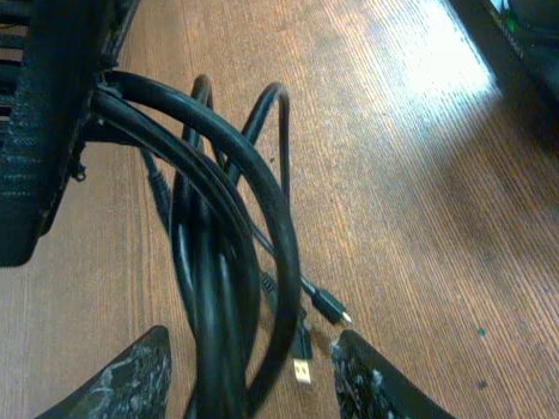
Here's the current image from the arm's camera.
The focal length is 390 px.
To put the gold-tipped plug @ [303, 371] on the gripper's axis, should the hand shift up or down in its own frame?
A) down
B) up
A
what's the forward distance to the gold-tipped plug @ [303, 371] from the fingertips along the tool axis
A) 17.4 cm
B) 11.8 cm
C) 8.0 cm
B
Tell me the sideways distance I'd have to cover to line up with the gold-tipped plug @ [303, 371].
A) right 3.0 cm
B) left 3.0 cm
A
